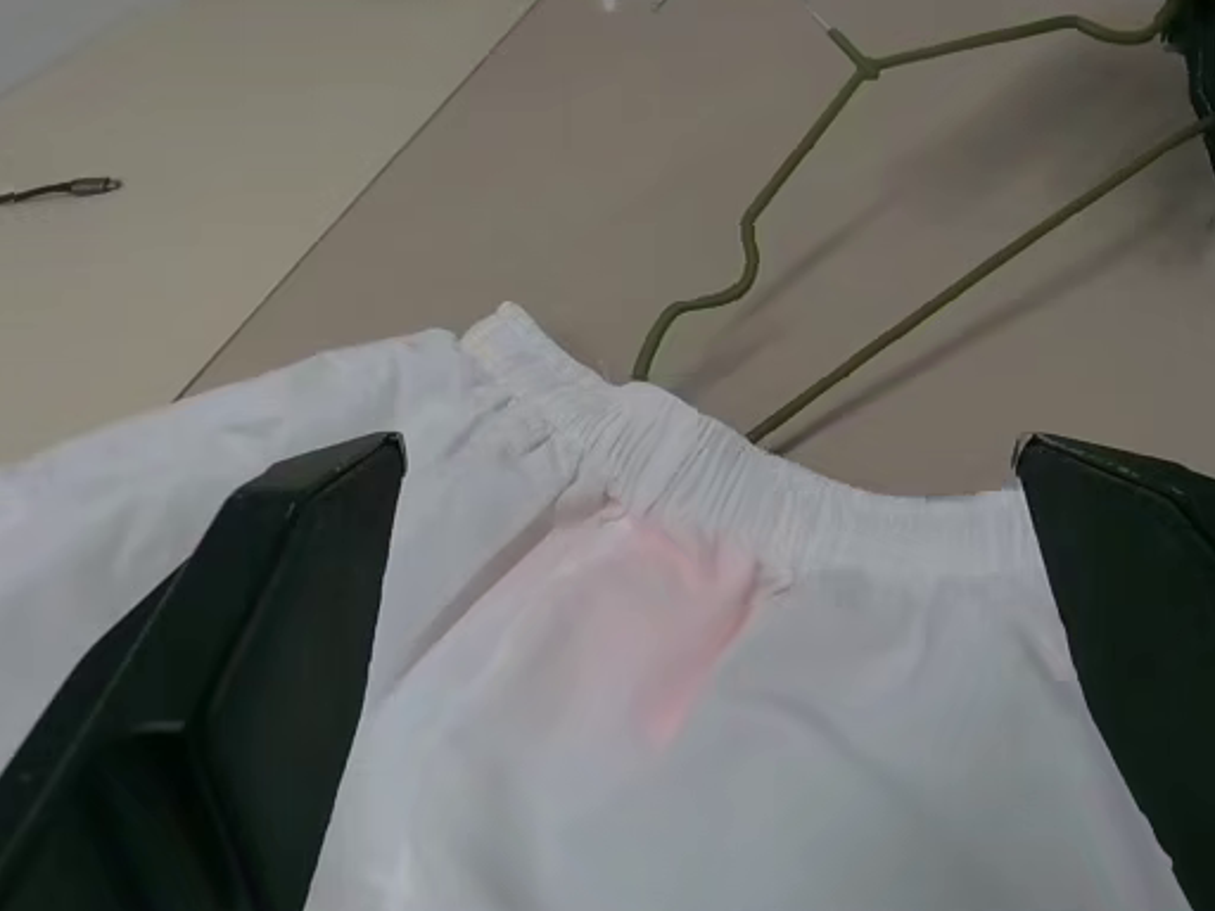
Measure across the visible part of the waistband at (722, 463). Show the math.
Real size ≈ 17.8 cm
Opposite edges: (493, 381), (1029, 574)
Size in the image = √((1029 - 493)² + (574 - 381)²) = 570 px
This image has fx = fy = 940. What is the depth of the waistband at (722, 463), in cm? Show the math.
Depth = focal length × real size / size in the image = 940 × 17.8 / 570 = 29.4 cm
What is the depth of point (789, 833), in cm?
19.6
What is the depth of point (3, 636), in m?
0.28
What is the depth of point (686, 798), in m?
0.20
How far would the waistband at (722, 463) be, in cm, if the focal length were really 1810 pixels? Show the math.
Depth = focal length × real size / size in the image = 1810 × 17.8 / 570 = 56.5 cm
